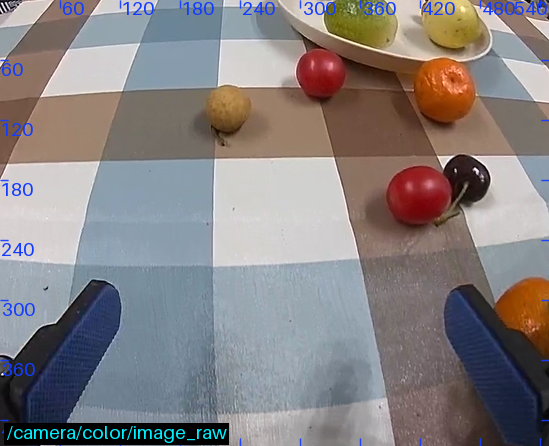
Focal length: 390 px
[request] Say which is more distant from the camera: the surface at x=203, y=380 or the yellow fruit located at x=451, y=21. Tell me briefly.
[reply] Probably the yellow fruit located at x=451, y=21.
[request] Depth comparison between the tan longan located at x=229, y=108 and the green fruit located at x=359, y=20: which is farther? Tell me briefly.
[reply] The green fruit, it's more distant.
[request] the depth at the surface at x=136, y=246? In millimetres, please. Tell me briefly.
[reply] 172 mm from the camera.
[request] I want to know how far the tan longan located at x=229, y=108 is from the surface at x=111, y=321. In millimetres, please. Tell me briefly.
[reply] Around 133 mm, point to point.
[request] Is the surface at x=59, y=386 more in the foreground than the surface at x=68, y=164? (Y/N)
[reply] Y
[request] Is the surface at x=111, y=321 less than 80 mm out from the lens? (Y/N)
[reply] N
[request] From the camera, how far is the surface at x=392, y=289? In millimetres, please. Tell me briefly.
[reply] The surface at x=392, y=289 sits about 167 mm away.
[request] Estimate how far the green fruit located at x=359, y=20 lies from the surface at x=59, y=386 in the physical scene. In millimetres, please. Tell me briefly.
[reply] 257 mm
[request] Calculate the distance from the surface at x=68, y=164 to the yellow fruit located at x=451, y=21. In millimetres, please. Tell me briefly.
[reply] I'd say 294 mm.
